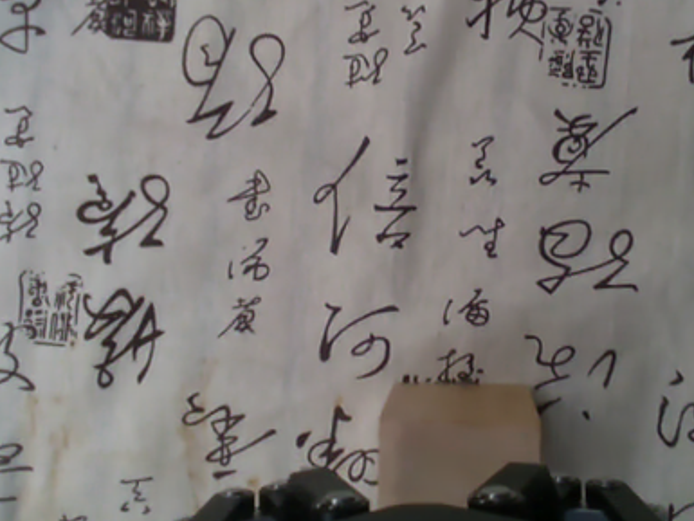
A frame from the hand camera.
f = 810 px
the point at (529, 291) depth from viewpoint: 334 millimetres
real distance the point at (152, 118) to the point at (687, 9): 226 millimetres
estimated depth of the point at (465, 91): 333 millimetres
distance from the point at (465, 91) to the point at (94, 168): 160 millimetres
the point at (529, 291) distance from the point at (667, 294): 57 millimetres
